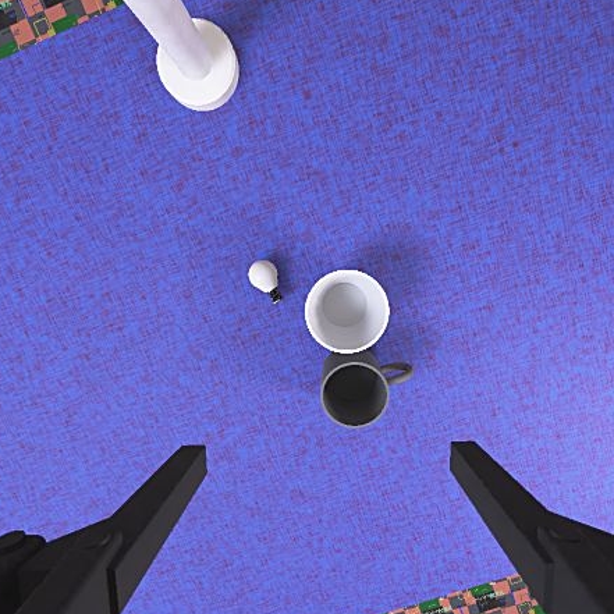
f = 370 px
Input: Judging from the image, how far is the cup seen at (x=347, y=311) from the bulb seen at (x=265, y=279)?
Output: 113 mm
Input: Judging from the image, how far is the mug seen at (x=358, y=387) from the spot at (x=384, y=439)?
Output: 85 mm
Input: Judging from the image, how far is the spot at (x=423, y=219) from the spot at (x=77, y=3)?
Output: 1237 mm
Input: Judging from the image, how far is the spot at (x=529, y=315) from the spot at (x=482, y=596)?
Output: 1307 mm
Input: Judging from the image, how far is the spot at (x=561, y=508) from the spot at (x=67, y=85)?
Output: 849 mm
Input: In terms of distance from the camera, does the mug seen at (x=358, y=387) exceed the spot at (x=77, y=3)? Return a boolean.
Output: false
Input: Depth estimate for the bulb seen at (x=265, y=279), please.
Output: 445 mm
